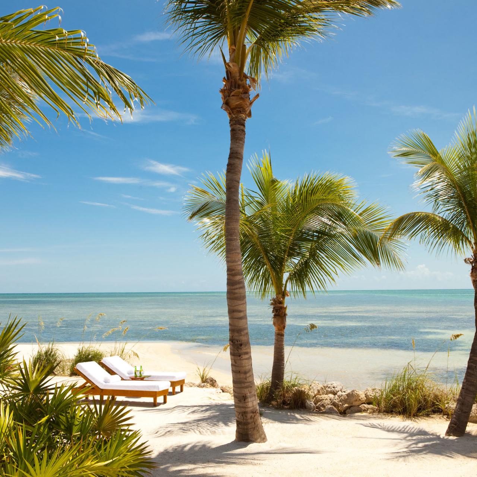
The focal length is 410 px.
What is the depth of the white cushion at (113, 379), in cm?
861.7
